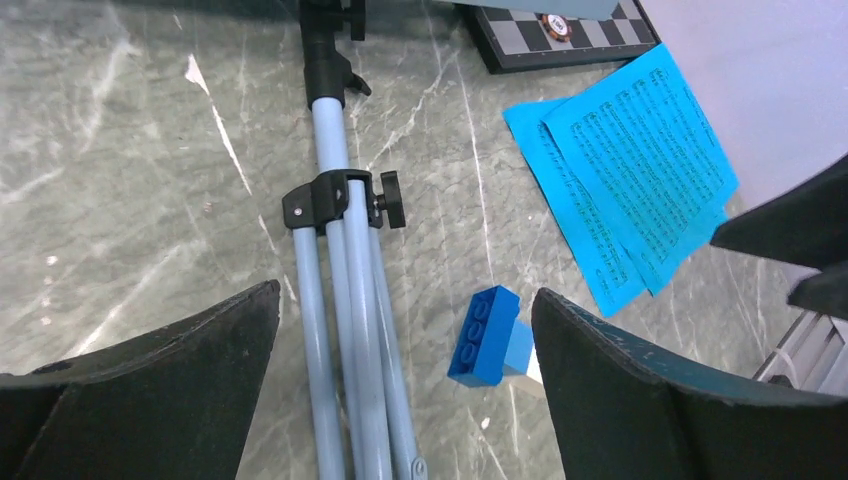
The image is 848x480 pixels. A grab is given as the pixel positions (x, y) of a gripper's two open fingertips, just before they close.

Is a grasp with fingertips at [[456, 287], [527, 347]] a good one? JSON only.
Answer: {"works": true}

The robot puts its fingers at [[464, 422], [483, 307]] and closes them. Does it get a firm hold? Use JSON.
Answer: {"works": false, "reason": "finger_hits_object"}

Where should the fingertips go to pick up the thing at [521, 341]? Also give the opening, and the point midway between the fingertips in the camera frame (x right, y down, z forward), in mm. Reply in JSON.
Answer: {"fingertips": [[451, 389], [481, 283]], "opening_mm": 79, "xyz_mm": [30, 62, 297]}

